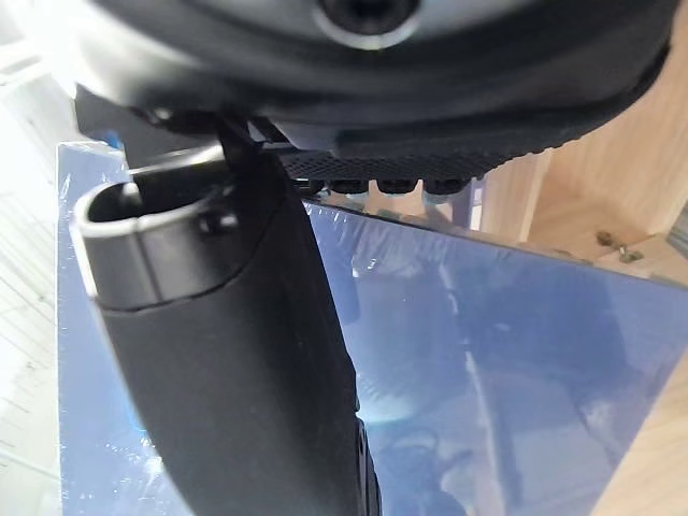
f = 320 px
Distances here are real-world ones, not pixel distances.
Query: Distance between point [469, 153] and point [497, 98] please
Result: 1.9 centimetres
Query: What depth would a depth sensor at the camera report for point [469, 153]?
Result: 6.5 centimetres
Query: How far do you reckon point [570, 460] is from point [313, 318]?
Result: 17.3 centimetres
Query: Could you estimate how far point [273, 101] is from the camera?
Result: 4.4 centimetres
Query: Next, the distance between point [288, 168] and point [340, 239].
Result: 5.3 centimetres
